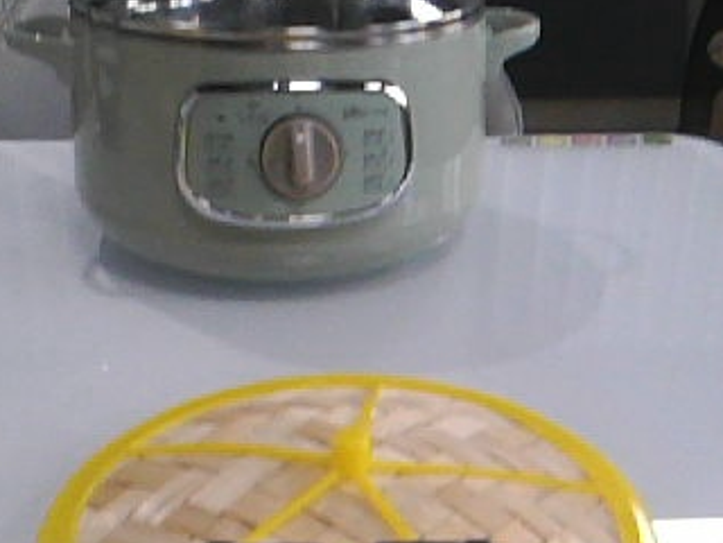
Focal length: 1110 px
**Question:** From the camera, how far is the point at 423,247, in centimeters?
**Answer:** 63.1 cm

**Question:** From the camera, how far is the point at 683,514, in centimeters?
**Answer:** 44.0 cm

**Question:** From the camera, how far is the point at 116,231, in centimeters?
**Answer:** 62.2 cm

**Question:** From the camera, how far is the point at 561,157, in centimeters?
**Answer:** 86.1 cm

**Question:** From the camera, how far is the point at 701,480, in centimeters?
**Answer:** 46.2 cm

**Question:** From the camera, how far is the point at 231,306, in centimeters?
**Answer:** 60.5 cm

